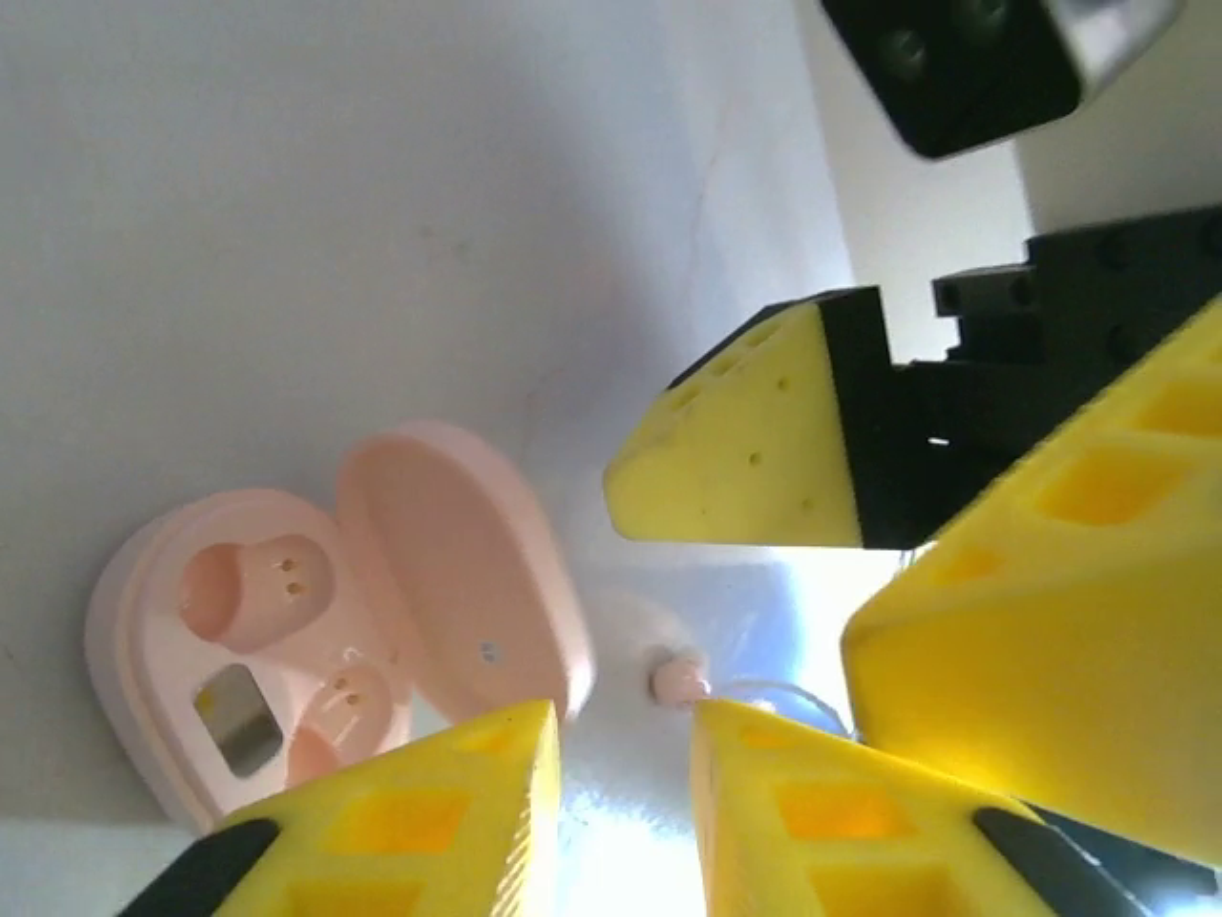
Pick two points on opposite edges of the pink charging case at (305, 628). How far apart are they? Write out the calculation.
Physical span ≈ 6.6 cm
Edge pixels: (98, 693), (555, 550)
Span in the image = √((555 − 98)² + (693 − 550)²) = 479 px
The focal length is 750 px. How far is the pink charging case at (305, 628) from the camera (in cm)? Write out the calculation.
Distance = focal length × physical span ÷ span in the image = 750 × 6.6 ÷ 479 = 10.3 cm
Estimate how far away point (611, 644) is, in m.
0.221
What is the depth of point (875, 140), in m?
0.564
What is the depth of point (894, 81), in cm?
13.5
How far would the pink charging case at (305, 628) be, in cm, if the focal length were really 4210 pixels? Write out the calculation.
Distance = focal length × physical span ÷ span in the image = 4210 × 6.6 ÷ 479 = 58.0 cm
